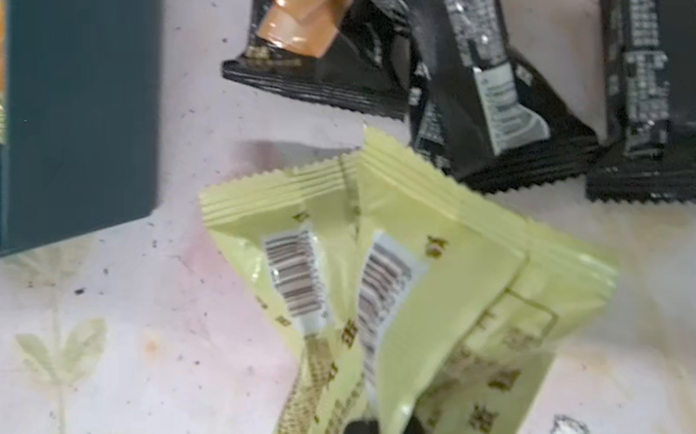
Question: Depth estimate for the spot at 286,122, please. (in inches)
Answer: Approximately 7 in.

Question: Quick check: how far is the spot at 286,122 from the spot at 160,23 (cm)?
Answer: About 6 cm apart.

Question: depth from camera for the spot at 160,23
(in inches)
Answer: Around 8 in.

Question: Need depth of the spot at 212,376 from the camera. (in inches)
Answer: Estimated at 8 in.

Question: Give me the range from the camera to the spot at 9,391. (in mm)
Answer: The spot at 9,391 sits about 226 mm away.

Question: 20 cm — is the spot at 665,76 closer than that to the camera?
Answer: Yep.

